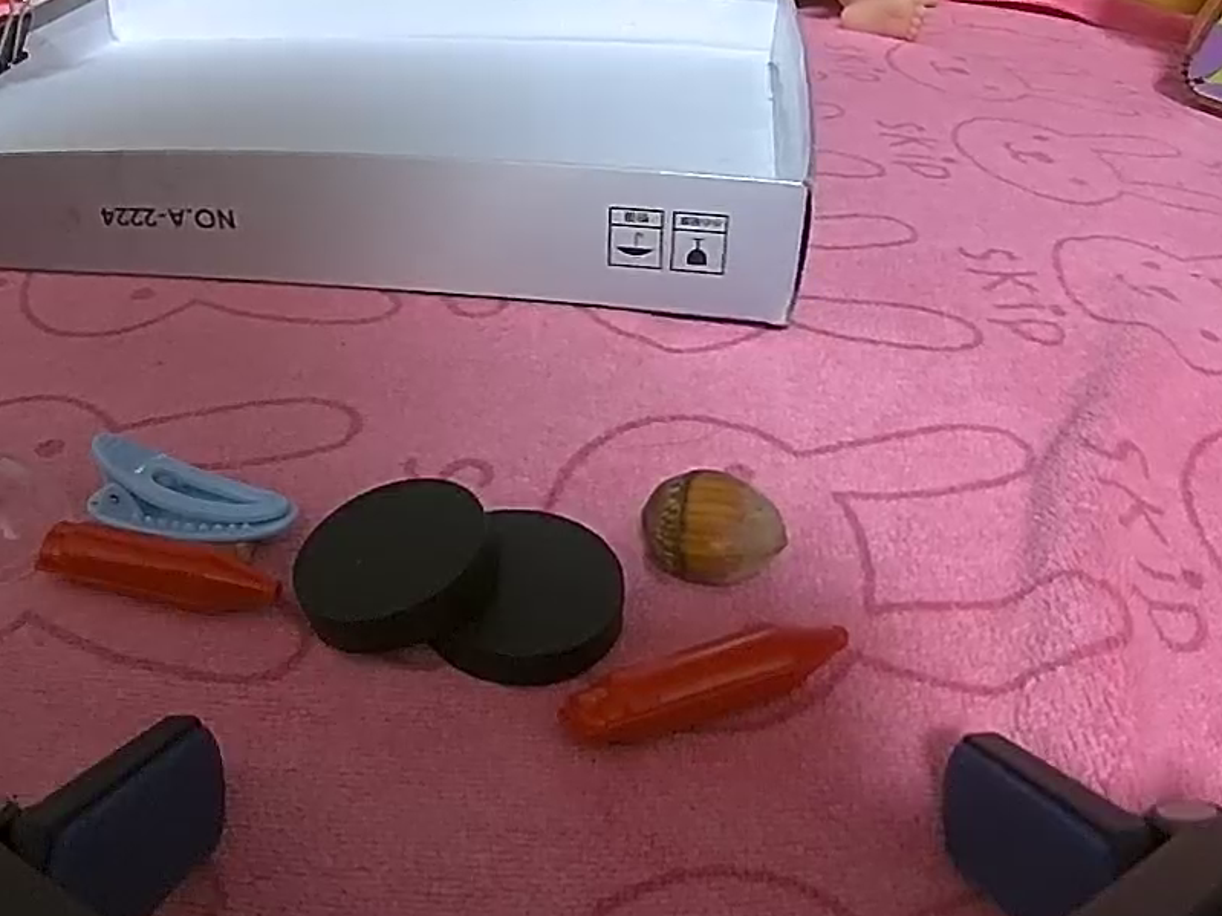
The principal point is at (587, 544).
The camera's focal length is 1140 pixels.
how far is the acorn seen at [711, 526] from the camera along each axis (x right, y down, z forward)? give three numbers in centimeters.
2.0, 0.9, 18.5
